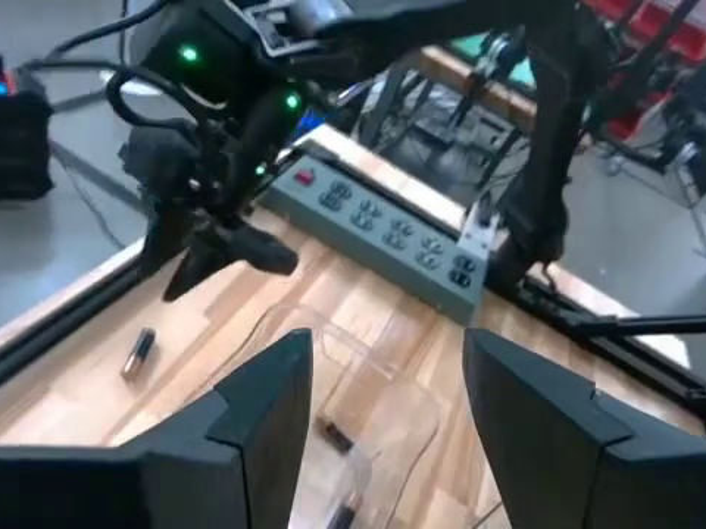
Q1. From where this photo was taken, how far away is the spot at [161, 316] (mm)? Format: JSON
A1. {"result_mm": 477}

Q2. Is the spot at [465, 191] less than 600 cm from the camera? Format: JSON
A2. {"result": true}

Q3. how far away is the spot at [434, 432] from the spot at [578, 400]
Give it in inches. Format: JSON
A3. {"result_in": 18.2}

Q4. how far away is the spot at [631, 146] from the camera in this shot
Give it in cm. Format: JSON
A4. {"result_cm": 160.1}

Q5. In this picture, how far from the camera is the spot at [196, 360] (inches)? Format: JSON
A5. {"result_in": 18.0}

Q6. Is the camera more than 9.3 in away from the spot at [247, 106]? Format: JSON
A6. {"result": true}

